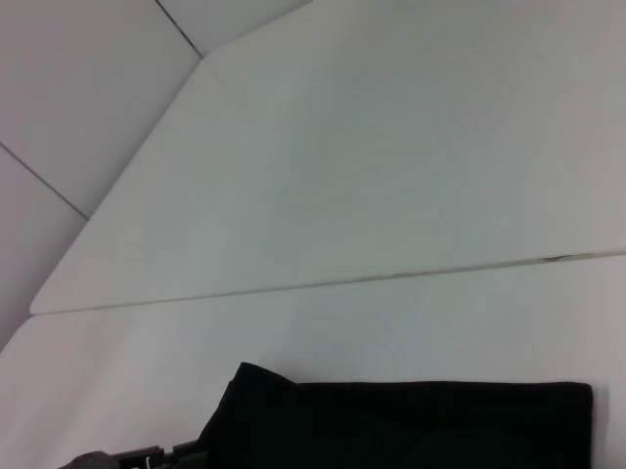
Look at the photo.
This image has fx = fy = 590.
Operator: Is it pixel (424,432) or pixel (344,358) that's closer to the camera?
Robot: Pixel (424,432)
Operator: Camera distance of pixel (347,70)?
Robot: ~71.4 cm
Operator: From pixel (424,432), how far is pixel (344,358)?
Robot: ~8.9 cm
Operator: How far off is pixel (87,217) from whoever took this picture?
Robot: ~92.0 cm
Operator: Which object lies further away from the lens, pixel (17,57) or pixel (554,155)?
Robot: Pixel (17,57)
